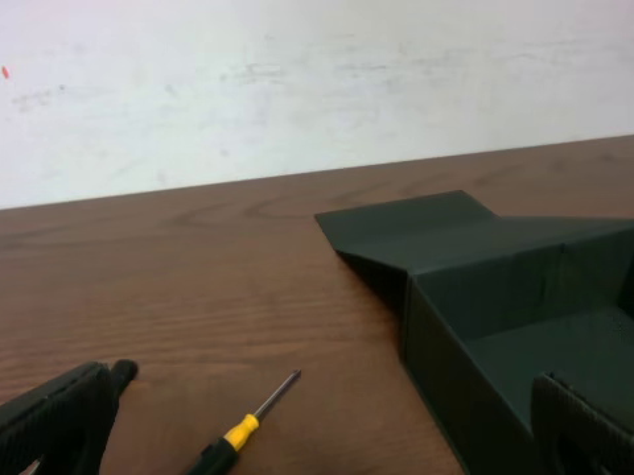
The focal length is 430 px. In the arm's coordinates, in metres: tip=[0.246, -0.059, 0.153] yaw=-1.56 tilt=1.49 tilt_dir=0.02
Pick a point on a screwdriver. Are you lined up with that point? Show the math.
Screwdriver: at (218, 455)
Where the gripper would land if lowered vertically: below the picture
Gap right in the picture: about -0.067 m
Gap up in the picture: about 0.084 m
Picture right, in the arm's axes = (cos(yaw), sin(yaw)) = (cos(-1.56), sin(-1.56)) = (0.011, -1.000)
Picture up, in the arm's axes = (-sin(yaw), cos(yaw)) = (1.000, 0.011)
Move = gap right * picture right + gap up * picture up = -0.067 * (0.011, -1.000) + 0.084 * (1.000, 0.011) = (0.083, 0.068) m
Target = tip + move = (0.246, -0.059) + (0.083, 0.068) = (0.329, 0.009) m
Length of the move = sqrt(0.083^2 + 0.068^2) = 0.107 m
Lined up (within 0.02 m)? 0.107 >= 0.02, so no
